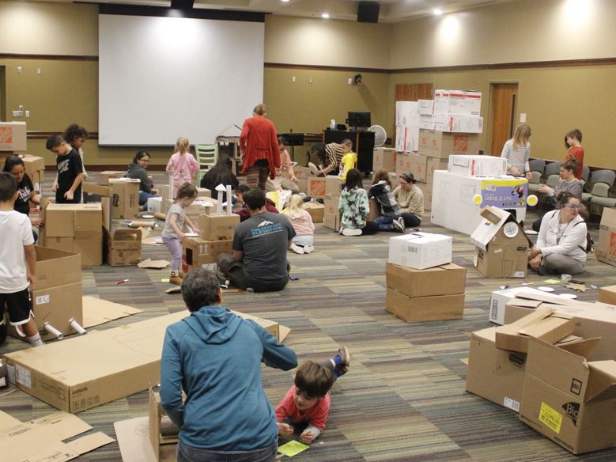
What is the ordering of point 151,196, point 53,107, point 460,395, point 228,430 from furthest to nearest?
point 53,107, point 151,196, point 460,395, point 228,430

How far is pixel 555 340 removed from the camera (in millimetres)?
4042

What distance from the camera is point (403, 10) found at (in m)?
16.4

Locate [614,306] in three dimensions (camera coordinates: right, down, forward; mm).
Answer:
(2033, 502, 4725)

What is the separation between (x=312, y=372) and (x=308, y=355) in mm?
1395

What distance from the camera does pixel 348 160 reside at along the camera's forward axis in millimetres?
11823

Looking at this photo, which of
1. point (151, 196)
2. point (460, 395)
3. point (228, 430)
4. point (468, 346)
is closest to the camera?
point (228, 430)

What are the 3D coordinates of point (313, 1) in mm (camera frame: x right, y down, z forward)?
(124, -5292, 16256)

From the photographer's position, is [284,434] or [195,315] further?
[284,434]

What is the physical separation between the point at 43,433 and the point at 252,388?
4.52 feet

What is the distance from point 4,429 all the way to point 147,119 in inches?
523

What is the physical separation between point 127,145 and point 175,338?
14.0 meters

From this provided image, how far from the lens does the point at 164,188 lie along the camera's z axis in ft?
34.4

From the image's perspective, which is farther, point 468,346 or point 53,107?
point 53,107

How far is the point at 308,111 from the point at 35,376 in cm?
1466

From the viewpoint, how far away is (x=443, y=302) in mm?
5915

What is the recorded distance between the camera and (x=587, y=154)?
39.3 ft

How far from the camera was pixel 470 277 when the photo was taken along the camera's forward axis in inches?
295

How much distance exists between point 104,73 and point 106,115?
933 mm

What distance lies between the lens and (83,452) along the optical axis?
3.51 meters

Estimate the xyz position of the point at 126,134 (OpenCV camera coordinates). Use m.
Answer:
(-4.18, -2.24, 16.17)

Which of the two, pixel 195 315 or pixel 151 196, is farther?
pixel 151 196

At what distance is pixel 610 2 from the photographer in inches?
450
